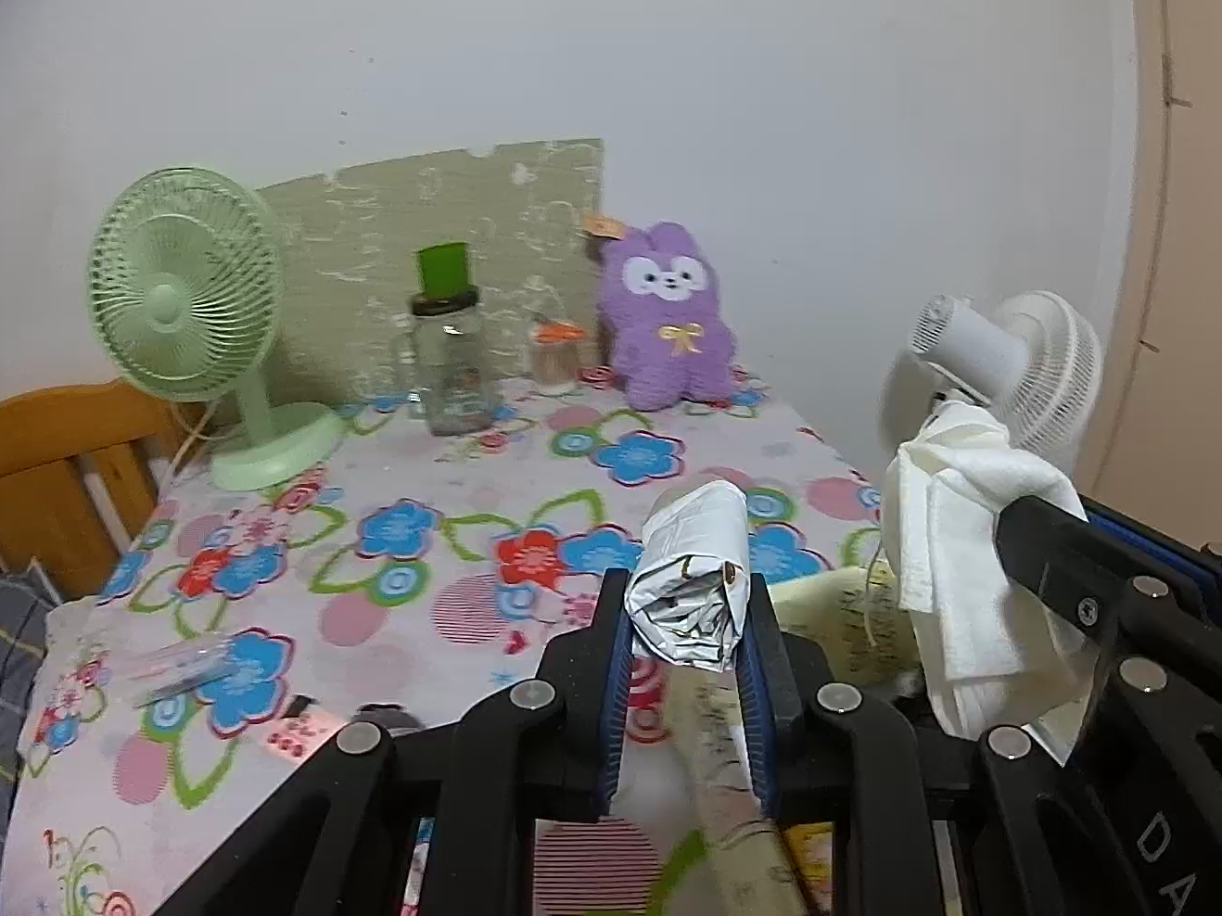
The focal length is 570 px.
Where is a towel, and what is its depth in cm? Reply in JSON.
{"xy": [999, 659], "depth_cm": 10.6}
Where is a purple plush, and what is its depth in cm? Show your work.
Position in the image: (659, 286)
Opposite edges: (612, 327), (718, 306)
Size in pixels = √((718 - 612)² + (327 - 306)²) = 108 px
Actual size ≈ 11.7 cm
Distance = focal length × actual size / size in pixels = 570 × 11.7 / 108 = 61.8 cm
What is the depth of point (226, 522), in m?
0.41
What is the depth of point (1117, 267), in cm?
88.5
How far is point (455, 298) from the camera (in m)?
0.50
